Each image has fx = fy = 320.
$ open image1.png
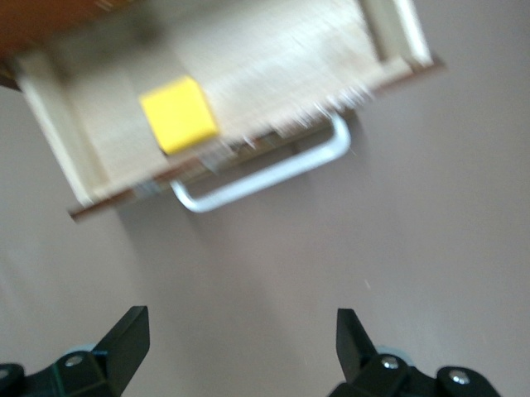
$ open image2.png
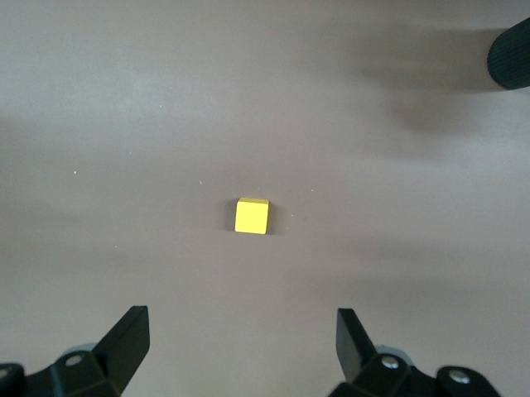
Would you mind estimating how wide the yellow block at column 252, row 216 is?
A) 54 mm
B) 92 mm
A) 54 mm
